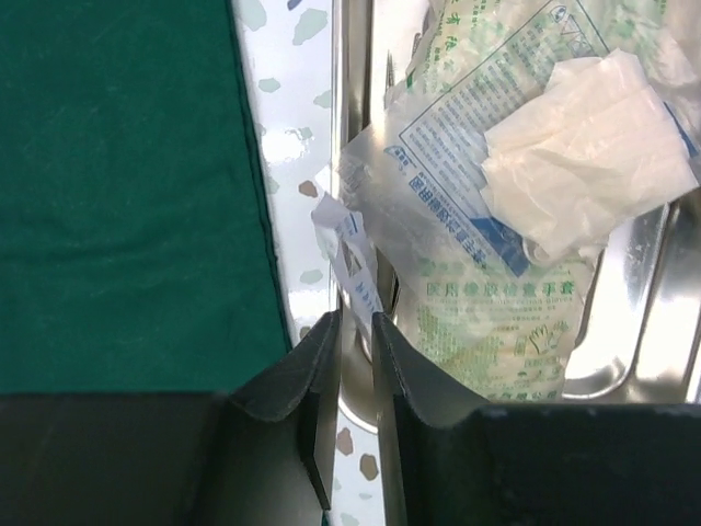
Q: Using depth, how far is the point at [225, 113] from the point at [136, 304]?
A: Around 13.5 centimeters, point to point.
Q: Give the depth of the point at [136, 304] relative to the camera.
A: Somewhere near 27.2 centimeters.
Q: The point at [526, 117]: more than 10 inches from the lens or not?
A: No.
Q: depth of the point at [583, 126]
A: Depth: 15.8 centimeters.
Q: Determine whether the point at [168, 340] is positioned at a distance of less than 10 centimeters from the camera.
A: No.
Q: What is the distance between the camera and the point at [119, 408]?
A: Its depth is about 3.4 centimeters.
